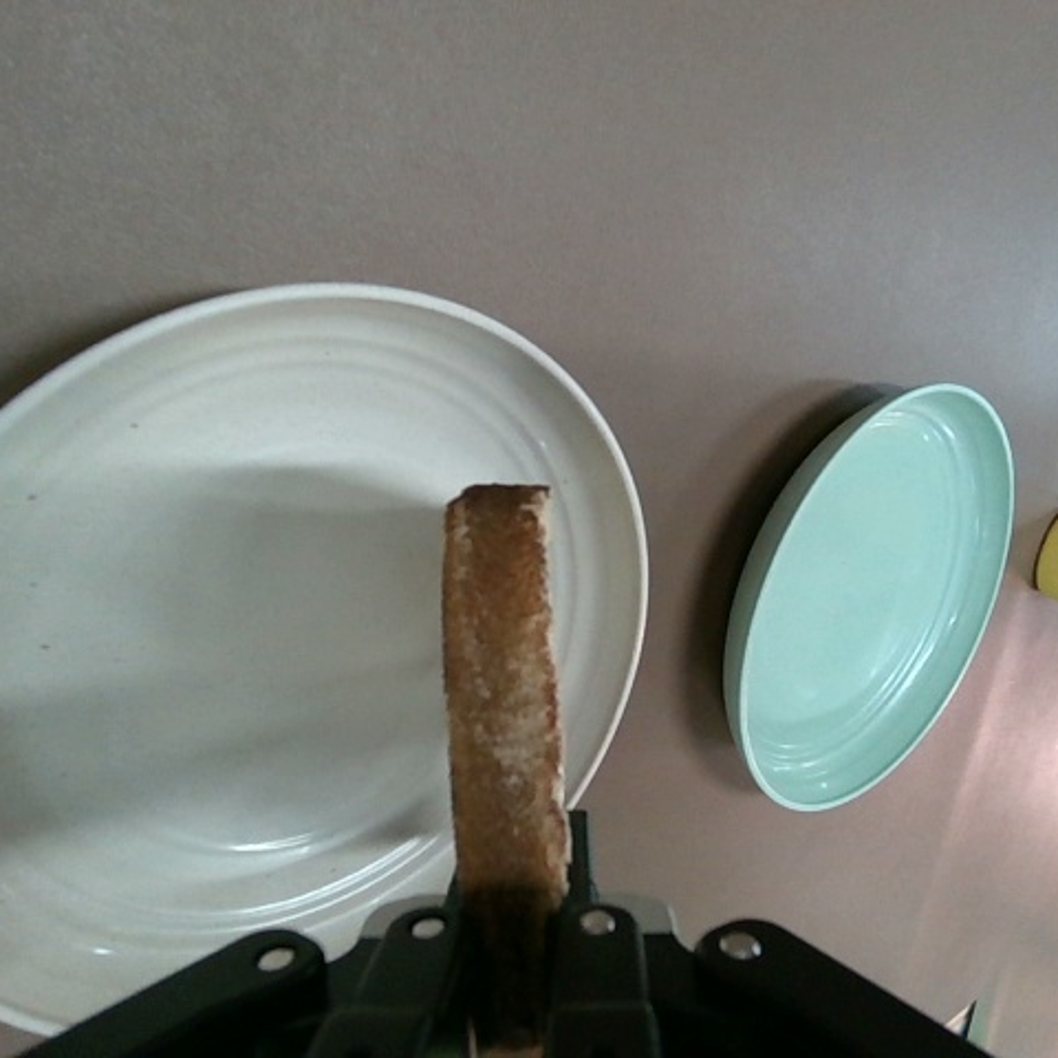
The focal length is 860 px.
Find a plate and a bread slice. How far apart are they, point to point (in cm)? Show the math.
Plate: at (871, 578), depth ~ 40.7 cm
Bread slice: at (499, 662), depth ~ 12.0 cm
Gap across the image ~ 14.8 cm
Depth gap = 40.7 - 12.0 = 28.7 cm
Distance = sqrt(gap across the image**2 + depth gap**2) = sqrt(14.8**2 + 28.7**2) = 32.3 cm
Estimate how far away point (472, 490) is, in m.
0.134
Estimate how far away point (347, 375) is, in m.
0.214
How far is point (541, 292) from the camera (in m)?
0.249
